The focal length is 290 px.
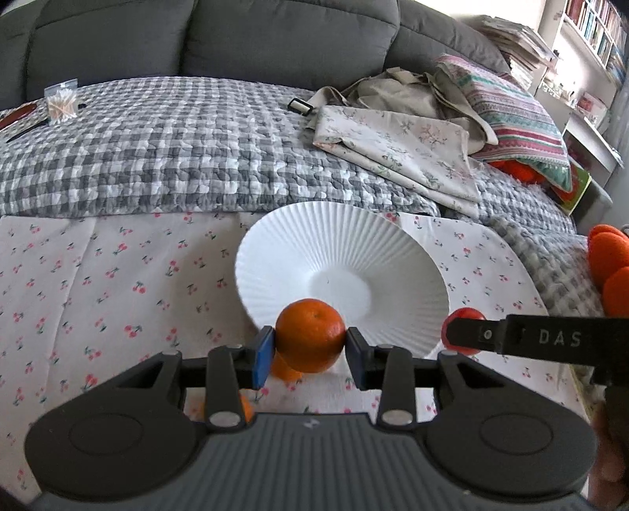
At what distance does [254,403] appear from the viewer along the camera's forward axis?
21.1cm

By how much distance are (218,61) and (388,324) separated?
759 mm

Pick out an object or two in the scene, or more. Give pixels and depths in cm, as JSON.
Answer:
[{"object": "empty white bowl", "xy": [315, 236], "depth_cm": 32.6}, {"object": "orange", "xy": [311, 335], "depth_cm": 13.7}]

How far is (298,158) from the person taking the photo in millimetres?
385

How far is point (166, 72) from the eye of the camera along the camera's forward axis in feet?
1.99

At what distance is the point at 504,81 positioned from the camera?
55.9 centimetres

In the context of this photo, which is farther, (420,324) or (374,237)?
(374,237)

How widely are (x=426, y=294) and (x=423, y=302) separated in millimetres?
10

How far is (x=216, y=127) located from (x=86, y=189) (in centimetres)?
20.4

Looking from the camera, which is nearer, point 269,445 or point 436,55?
point 269,445

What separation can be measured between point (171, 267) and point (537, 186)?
88.5 centimetres

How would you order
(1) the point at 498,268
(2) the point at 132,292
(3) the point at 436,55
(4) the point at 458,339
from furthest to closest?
1. (3) the point at 436,55
2. (1) the point at 498,268
3. (2) the point at 132,292
4. (4) the point at 458,339

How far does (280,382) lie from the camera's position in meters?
0.23

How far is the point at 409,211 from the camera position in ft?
1.30

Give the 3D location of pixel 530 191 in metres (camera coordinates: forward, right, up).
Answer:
(0.573, 0.560, 0.184)

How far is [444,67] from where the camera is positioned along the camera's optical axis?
563mm

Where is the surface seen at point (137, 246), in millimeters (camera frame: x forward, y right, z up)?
(290, -196, 19)

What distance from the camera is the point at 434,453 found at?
0.152ft
